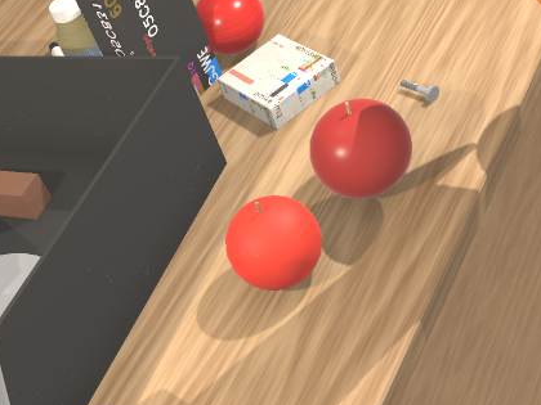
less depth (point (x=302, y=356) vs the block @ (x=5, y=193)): point (x=302, y=356)
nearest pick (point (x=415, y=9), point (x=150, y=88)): point (x=150, y=88)
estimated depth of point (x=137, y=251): 73.0 centimetres
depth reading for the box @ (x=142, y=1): 83.6 centimetres
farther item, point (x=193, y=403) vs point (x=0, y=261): point (x=0, y=261)
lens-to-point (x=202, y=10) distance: 92.2 centimetres
